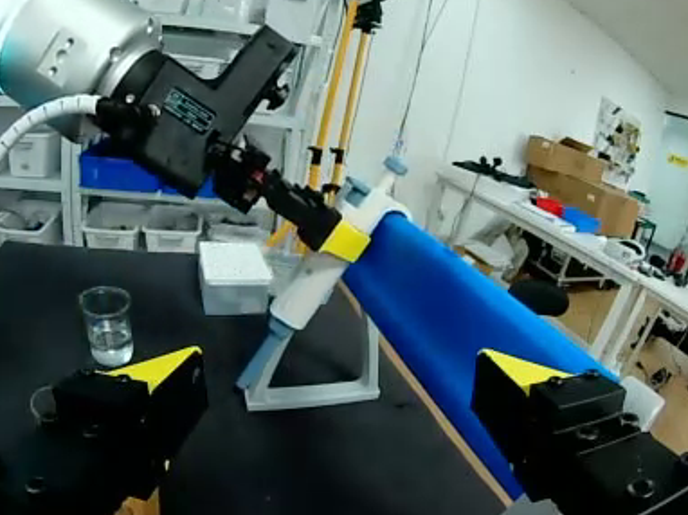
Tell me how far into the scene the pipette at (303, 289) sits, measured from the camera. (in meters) 0.281 m
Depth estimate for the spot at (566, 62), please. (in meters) 2.794 m
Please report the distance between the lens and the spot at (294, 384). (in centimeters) 46.1 cm
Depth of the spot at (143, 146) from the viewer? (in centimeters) 18.8 cm
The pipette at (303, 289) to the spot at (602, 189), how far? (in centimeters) 298.2 cm
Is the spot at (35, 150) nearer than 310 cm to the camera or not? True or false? true
